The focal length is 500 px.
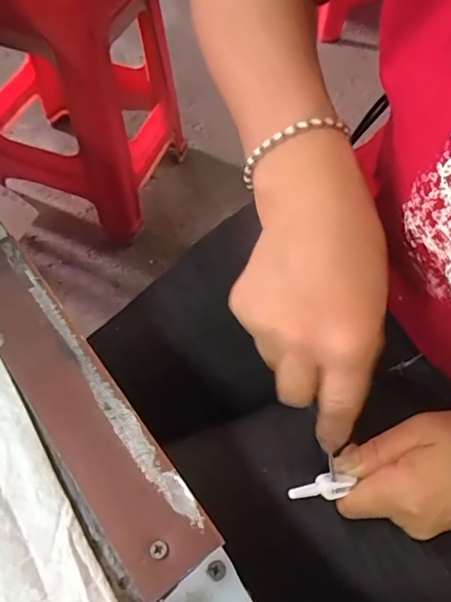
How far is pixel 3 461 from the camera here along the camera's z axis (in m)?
0.221

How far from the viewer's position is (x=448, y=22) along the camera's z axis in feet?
0.714

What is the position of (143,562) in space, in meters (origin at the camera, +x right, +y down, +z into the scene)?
(-0.033, 0.105, 0.200)

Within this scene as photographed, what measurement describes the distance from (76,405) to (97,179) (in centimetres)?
94.3

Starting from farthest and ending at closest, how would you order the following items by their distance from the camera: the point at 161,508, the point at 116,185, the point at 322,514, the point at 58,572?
the point at 116,185
the point at 322,514
the point at 161,508
the point at 58,572

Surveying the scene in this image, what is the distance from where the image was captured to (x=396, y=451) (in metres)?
0.288

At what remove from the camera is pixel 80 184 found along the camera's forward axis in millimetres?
1094

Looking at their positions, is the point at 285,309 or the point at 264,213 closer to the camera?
the point at 285,309

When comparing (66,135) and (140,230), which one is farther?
(66,135)

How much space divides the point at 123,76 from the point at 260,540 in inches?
42.18

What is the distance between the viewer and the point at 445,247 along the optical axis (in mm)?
240

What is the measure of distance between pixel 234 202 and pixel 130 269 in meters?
0.351

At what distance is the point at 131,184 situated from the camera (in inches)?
45.36

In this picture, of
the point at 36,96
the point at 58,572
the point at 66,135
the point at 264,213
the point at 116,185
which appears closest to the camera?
the point at 58,572

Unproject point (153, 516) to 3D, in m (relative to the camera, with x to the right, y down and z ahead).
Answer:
(-0.030, 0.091, 0.211)

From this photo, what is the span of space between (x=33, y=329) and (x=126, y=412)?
6.9 centimetres

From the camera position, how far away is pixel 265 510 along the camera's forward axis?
0.304 meters

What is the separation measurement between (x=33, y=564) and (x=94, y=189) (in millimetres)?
1010

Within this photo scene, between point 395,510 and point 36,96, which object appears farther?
point 36,96

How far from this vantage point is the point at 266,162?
0.865 ft

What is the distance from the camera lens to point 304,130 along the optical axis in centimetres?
25.5

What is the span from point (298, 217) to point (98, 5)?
2.717 feet

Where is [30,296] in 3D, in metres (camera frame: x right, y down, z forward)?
(-0.105, -0.003, 0.271)
